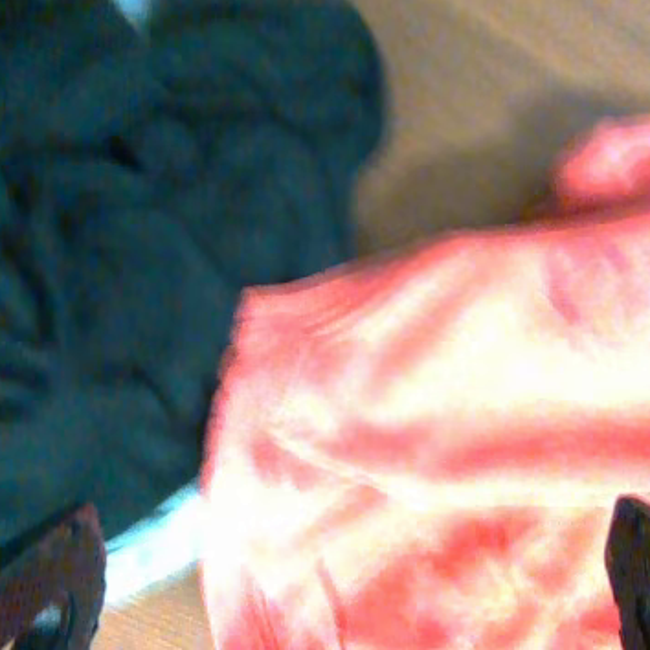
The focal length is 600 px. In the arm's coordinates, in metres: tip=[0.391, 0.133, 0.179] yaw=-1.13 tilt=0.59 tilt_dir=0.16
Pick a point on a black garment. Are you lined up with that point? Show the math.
Black garment: pixel (0, 329)
Where the gripper would land: (289, 439)
Error right in the picture ≈ -0.102 m
Error up in the picture ≈ 0.040 m
Picture right, in the arm's axes = (cos(yaw), sin(yaw)) = (cos(-1.13), sin(-1.13)) = (0.427, -0.904)
Picture up, in the arm's axes = (-sin(yaw), cos(yaw)) = (0.904, 0.427)
Move = error right × picture right + error up × picture up = -0.102 × (0.427, -0.904) + 0.040 × (0.904, 0.427) = (-0.007, 0.109) m
New position = tip + move = (0.391, 0.133) + (-0.007, 0.109) = (0.384, 0.242) m
Distance to move = √((-0.007)² + 0.109²) = 0.109 m
Lined up (within 0.02 m)? 0.109 ≥ 0.02, so no
